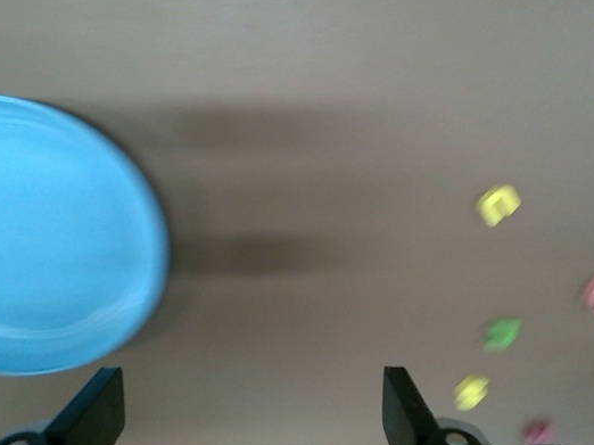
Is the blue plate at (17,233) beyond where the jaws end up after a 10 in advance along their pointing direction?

No

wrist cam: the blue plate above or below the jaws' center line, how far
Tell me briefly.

Approximately 1.3 in up.

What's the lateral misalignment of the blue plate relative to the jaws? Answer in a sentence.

My estimate is 6.9 in to the left.

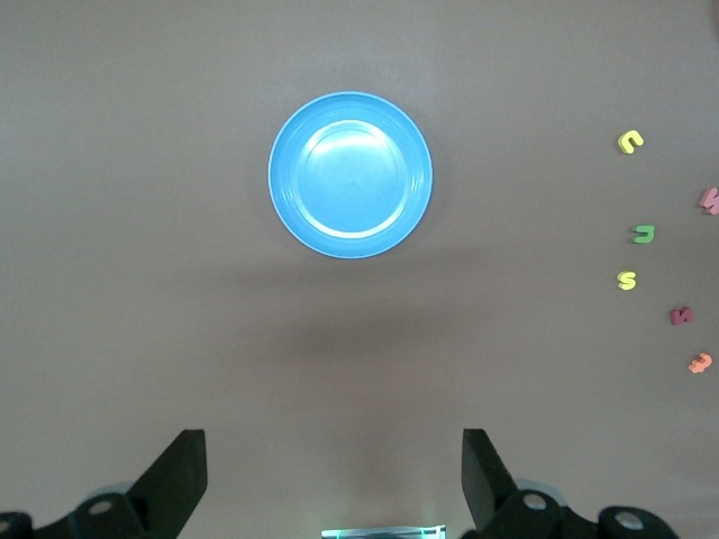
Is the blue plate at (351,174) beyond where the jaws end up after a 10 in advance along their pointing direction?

Yes

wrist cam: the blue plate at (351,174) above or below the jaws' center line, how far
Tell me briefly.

Approximately 6.0 in up.

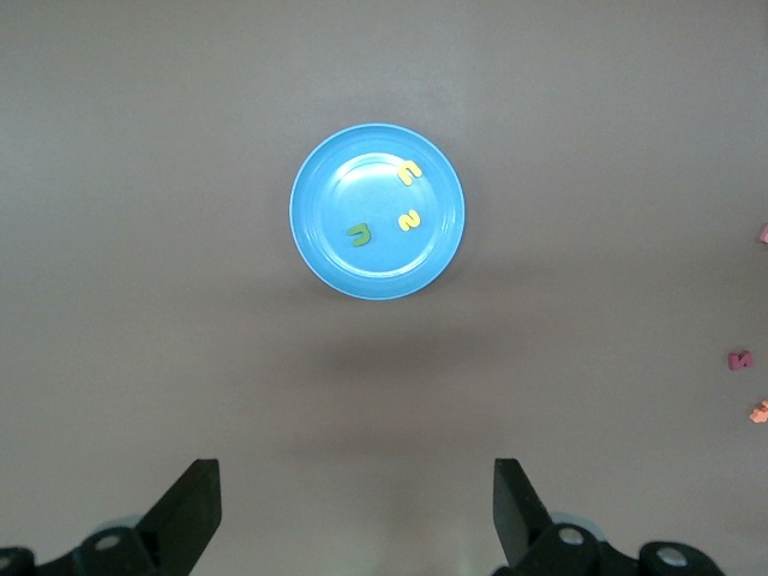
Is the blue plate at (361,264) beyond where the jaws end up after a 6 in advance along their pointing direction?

Yes

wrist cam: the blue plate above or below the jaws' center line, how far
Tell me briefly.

Approximately 2.4 in up.

